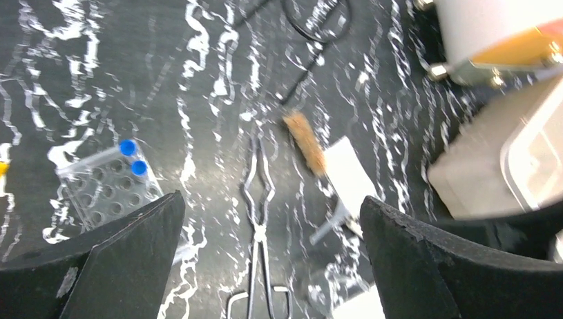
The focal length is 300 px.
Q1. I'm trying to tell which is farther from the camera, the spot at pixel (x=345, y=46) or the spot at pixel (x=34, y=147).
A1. The spot at pixel (x=345, y=46).

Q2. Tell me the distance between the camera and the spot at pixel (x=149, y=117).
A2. ~13.4 inches.

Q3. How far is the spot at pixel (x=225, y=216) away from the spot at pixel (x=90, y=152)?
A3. ~6.4 inches.

